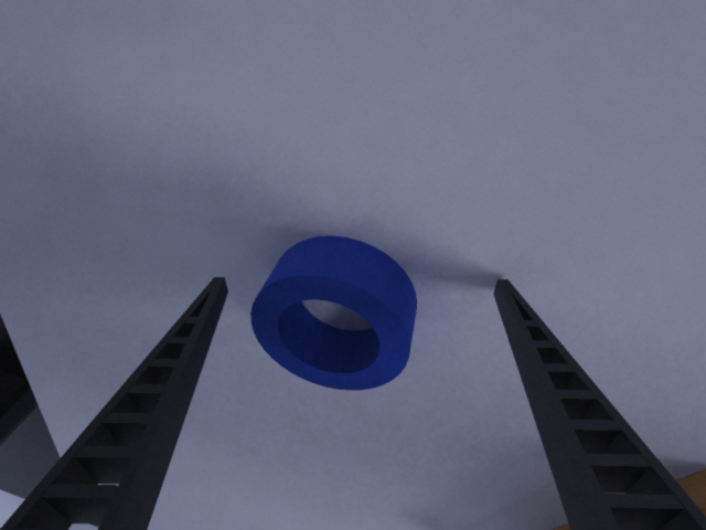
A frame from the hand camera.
1. Which is the more distant of point (114, 285) and point (18, 407)?
Point (18, 407)
2. Which is the more distant of point (45, 225) and point (389, 194)?
Point (45, 225)
3. In this image, is point (488, 296) over 20 cm away from the camera? (Y/N)
N
4. What depth would a depth sensor at the camera report for point (148, 186)?
13 cm
5. the depth at point (4, 64)?
11 cm
6. Using depth, how far is point (148, 186) from point (18, 407)?
251 cm
7. Work out how far point (4, 64) is from point (114, 285).
8 cm
